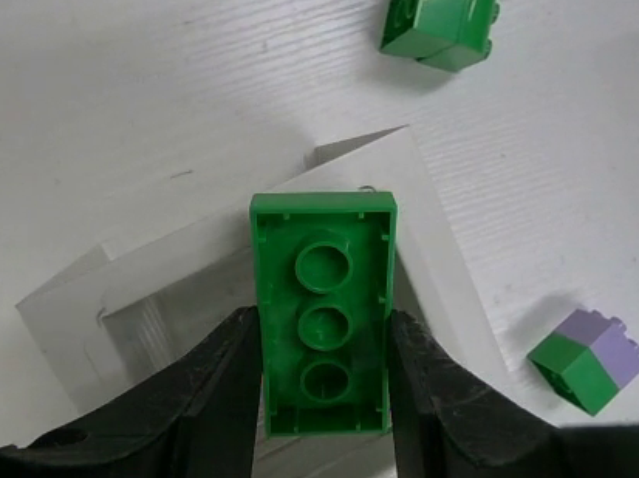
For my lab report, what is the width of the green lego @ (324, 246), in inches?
1.2 in.

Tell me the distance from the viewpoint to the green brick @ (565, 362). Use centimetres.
29.6 cm.

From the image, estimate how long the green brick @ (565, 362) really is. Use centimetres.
4.2 cm.

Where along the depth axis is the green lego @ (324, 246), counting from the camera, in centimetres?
13.1 cm.

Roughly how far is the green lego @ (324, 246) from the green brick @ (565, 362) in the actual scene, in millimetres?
207 mm.

